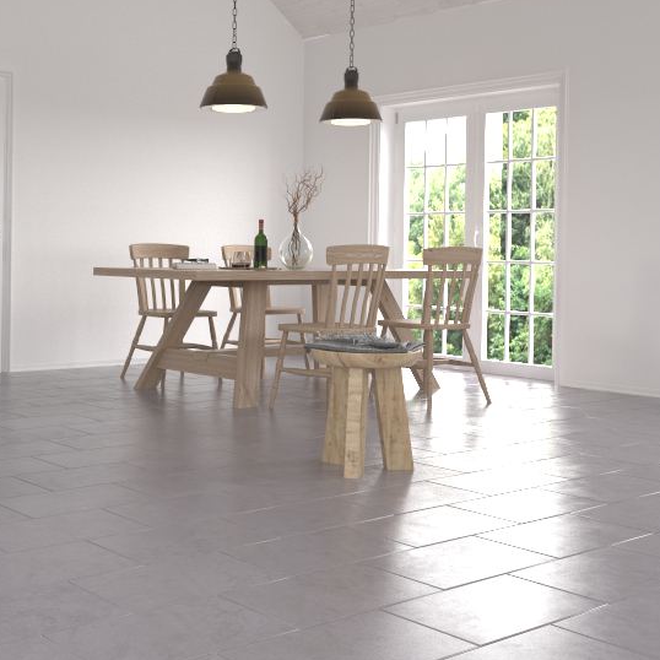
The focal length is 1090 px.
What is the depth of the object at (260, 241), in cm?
659.6
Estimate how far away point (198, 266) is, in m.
6.309
